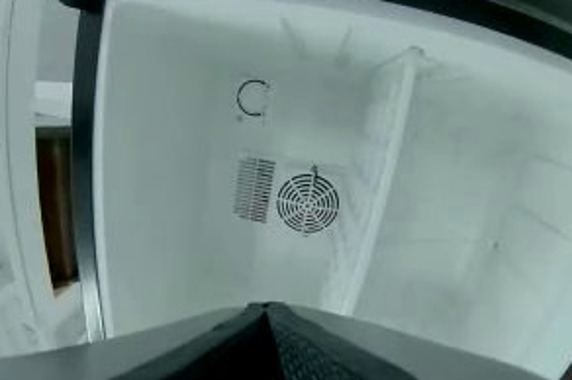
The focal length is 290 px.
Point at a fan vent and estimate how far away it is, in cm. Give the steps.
Position in the image: (306, 198)
Endpoints: (286, 181), (329, 224)
Size in the image = √((329 − 286)² + (224 − 181)²) = 61 px
Actual size ≈ 8.0 cm
Distance = focal length × actual size / size in the image = 290 × 8.0 / 61 = 38.0 cm
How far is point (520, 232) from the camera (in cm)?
27.0
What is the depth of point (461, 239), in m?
0.35
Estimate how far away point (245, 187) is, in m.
0.39
